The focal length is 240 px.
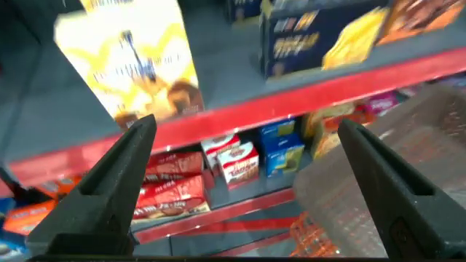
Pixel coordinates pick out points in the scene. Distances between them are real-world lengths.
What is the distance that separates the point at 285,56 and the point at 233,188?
0.442 m

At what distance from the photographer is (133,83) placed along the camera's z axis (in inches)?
10.24

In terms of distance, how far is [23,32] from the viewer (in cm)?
44.6

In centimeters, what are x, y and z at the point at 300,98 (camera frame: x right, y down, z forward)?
(10.2, -4.8, 35.4)

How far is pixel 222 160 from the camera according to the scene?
1.971 feet

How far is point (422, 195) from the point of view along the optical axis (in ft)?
0.258

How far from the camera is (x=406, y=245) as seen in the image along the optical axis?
0.249ft

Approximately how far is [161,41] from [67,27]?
0.084 m

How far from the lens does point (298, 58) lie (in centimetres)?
33.5

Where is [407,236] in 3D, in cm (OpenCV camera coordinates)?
(5.6, 3.4, 7.5)

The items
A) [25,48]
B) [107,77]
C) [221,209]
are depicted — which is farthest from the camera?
[221,209]

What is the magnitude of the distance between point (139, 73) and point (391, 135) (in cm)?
39.5

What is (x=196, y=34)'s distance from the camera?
0.441 metres

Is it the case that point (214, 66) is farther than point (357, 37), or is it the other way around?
point (214, 66)

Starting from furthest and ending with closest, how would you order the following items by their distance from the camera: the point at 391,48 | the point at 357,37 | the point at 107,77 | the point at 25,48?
1. the point at 25,48
2. the point at 391,48
3. the point at 357,37
4. the point at 107,77

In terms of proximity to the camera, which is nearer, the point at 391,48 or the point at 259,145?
the point at 391,48

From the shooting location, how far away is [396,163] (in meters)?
0.088

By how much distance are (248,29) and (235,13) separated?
0.035 metres

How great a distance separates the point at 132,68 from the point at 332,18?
0.805ft

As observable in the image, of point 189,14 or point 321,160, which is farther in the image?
point 189,14

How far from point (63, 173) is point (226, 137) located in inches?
15.07

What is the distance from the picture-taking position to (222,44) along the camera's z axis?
0.420m

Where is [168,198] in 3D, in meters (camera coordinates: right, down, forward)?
(-0.154, 0.166, 0.580)
